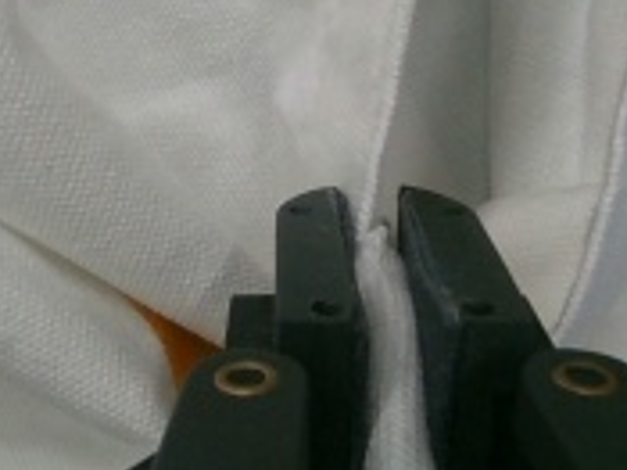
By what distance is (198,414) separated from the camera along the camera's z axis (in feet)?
0.217

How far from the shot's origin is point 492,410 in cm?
7.8

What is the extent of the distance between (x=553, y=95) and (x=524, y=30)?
0.053 feet

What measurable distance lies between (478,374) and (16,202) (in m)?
0.071

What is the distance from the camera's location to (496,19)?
0.159 meters

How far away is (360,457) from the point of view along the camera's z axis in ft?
0.268

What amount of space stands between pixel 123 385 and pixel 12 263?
24 millimetres

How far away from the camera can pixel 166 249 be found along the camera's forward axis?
0.122m

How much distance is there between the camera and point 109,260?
11.9 cm

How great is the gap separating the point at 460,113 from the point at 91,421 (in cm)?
9.4

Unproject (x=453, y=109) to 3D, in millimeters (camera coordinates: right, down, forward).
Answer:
(29, -26, 162)

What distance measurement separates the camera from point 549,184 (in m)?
0.137

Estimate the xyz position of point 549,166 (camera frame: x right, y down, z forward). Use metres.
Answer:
(0.042, -0.012, 0.139)

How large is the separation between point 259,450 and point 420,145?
0.108 metres

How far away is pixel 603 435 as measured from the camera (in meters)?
0.063

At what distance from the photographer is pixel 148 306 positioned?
0.125 m

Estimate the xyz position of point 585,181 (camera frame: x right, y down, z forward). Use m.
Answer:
(0.047, -0.009, 0.135)
